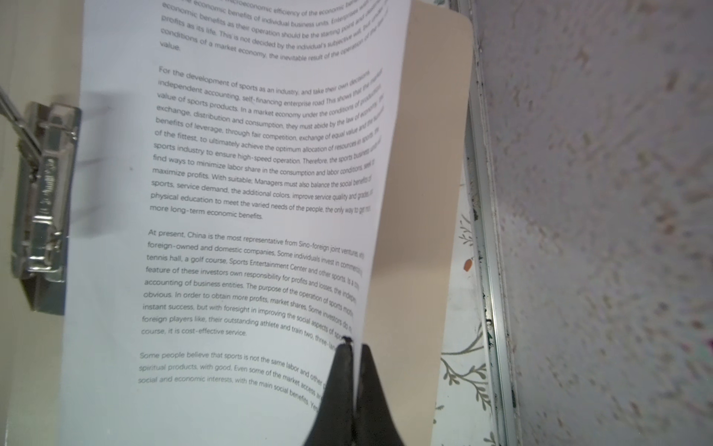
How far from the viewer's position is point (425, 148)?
16.5 cm

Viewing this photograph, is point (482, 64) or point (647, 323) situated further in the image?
point (482, 64)

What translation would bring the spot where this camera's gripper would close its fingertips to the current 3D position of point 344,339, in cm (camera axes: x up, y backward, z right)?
(-2.0, -5.9, -0.5)

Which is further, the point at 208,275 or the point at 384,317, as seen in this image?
the point at 384,317

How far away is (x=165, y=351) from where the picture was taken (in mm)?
137

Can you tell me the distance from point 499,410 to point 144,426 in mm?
281

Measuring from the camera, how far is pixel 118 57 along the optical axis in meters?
0.129

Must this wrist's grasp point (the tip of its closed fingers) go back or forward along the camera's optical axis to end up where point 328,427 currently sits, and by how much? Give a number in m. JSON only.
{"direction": "back", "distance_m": 0.035}

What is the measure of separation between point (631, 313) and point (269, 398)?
0.215m

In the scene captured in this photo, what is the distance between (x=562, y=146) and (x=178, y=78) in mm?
240

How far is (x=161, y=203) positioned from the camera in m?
0.134

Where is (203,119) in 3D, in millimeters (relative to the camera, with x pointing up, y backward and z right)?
(50, -138, -83)

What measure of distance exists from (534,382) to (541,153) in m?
0.180

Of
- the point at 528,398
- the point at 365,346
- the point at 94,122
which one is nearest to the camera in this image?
the point at 365,346

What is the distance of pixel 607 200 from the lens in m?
0.148

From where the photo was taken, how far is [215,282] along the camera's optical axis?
142mm

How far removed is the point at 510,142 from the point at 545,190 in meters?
0.048

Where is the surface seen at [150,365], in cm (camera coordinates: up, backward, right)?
(-7.5, -13.5, -11.1)

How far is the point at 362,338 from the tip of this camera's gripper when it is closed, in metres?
0.065

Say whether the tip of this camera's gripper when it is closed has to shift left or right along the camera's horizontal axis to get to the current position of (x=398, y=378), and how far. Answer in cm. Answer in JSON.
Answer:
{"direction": "right", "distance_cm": 3.0}

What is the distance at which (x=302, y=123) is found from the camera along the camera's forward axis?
149 millimetres

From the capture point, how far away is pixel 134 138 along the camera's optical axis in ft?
0.429

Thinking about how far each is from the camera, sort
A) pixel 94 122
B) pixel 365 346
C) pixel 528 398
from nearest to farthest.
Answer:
pixel 365 346 < pixel 94 122 < pixel 528 398

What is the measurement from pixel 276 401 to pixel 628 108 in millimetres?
249

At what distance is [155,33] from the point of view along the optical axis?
13.2 cm

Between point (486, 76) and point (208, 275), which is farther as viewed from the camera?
point (486, 76)

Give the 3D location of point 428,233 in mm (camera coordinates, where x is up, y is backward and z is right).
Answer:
(-10, -166, 49)
